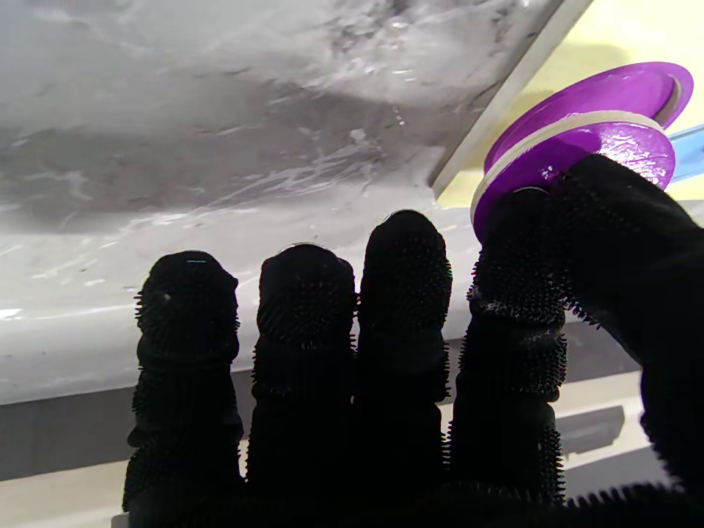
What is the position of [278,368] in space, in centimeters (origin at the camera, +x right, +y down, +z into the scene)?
(-1.7, 2.4, 9.4)

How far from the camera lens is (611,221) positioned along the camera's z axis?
2.56 inches

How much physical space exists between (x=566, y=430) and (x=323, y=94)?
1.735ft

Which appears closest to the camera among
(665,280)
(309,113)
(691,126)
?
(665,280)

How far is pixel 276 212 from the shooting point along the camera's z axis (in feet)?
0.391

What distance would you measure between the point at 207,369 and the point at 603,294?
0.300 feet

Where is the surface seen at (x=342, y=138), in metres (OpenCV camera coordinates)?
(-0.002, -0.029, 0.092)

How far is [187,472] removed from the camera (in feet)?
0.301

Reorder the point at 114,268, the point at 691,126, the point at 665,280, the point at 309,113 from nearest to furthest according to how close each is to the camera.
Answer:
1. the point at 665,280
2. the point at 309,113
3. the point at 691,126
4. the point at 114,268

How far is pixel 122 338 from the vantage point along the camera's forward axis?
0.215 meters

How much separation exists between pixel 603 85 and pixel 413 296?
0.061 metres

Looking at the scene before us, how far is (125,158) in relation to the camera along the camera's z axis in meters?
0.087

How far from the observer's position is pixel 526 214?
90 millimetres

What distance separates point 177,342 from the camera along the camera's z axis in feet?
0.336

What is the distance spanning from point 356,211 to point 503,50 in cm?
6.3

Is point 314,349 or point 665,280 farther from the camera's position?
point 314,349

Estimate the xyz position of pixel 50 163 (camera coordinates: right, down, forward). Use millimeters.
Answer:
(-60, -20, 85)

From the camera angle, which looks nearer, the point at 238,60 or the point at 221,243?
the point at 238,60

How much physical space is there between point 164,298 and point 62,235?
1.41 inches

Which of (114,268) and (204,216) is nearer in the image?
(204,216)

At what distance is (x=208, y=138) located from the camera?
0.280 ft

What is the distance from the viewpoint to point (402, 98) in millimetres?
83

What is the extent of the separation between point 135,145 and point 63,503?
0.347 m
